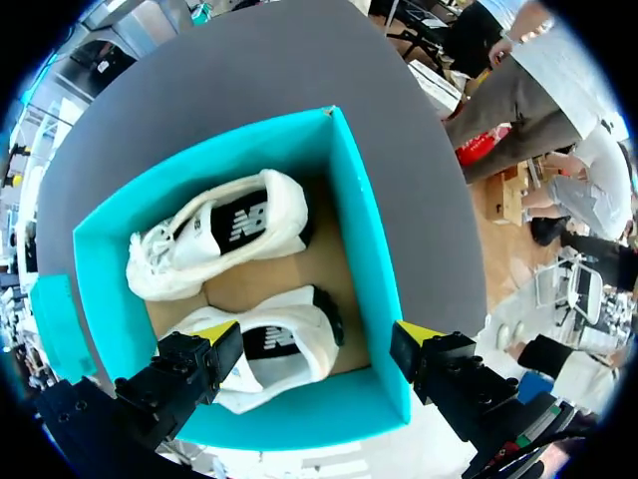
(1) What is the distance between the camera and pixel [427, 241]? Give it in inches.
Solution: 11.2 in
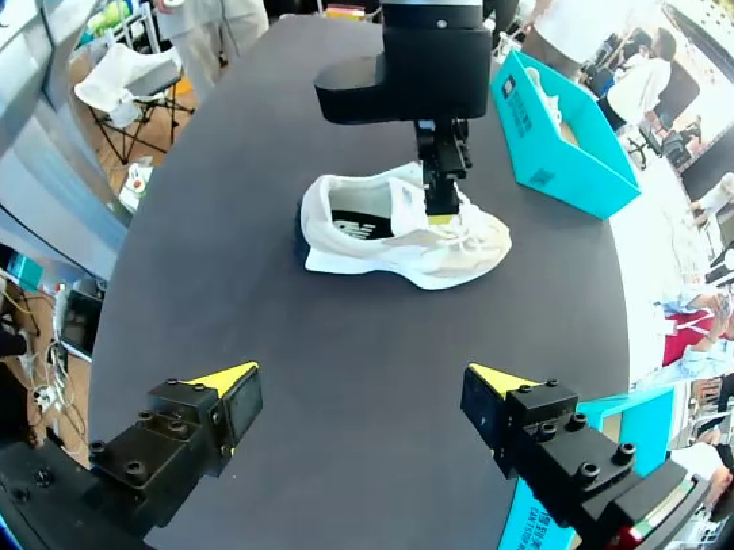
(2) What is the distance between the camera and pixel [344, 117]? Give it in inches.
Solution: 6.5 in
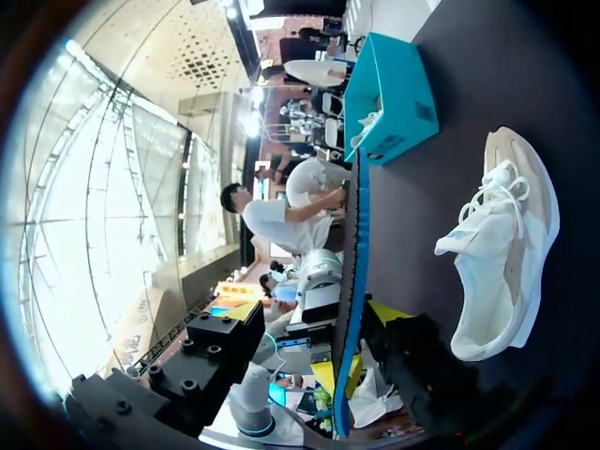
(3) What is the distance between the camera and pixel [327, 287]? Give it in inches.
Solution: 11.2 in
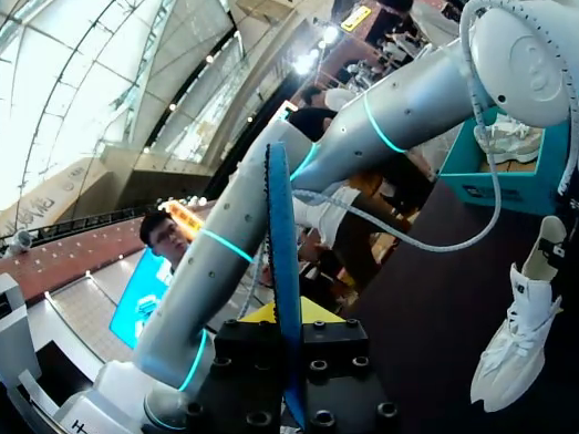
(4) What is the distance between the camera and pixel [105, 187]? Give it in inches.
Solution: 155.1 in
